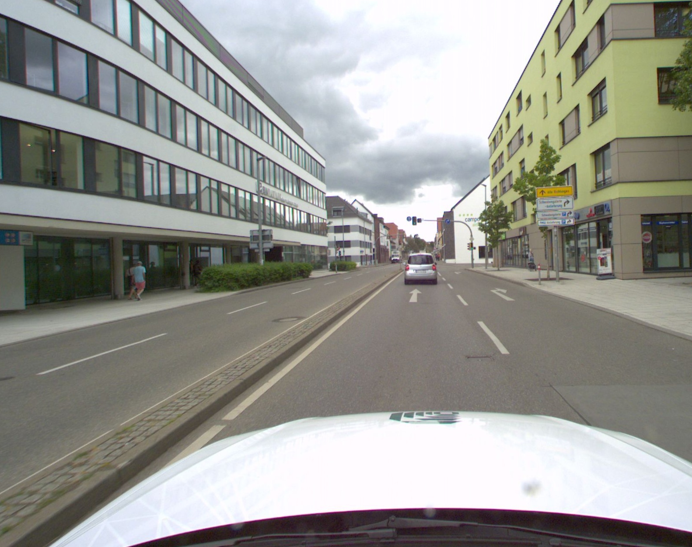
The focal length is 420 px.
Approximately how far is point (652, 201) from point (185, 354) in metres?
18.3

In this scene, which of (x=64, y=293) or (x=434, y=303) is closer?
(x=434, y=303)

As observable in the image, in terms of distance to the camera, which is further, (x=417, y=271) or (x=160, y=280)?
(x=160, y=280)

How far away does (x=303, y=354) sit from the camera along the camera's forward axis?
6724 millimetres

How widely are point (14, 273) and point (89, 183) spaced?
14.9 ft

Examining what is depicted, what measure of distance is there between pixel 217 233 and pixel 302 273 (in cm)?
845

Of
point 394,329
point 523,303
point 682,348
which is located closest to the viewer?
point 682,348

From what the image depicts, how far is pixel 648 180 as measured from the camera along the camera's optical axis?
1616 centimetres

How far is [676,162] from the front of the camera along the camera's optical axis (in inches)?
626

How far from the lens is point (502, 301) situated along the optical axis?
12967 mm

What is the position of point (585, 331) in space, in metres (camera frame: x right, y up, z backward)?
(4.71, -1.13, -7.70)

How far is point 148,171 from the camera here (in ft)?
83.4

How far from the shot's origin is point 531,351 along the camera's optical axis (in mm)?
6293

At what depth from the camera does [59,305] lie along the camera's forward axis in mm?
19292

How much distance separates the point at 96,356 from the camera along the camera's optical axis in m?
8.12

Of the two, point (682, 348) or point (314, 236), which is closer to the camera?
point (682, 348)

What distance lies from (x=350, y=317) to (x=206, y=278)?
15.0m

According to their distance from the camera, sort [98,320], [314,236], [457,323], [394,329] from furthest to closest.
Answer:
[314,236], [98,320], [457,323], [394,329]

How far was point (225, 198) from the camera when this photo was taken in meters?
31.5

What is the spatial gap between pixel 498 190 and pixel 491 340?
140 feet

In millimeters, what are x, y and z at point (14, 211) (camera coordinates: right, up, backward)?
(-11720, 2276, -17629)

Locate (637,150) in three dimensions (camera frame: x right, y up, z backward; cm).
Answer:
(1255, 521, -1618)

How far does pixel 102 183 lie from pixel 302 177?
1110 inches
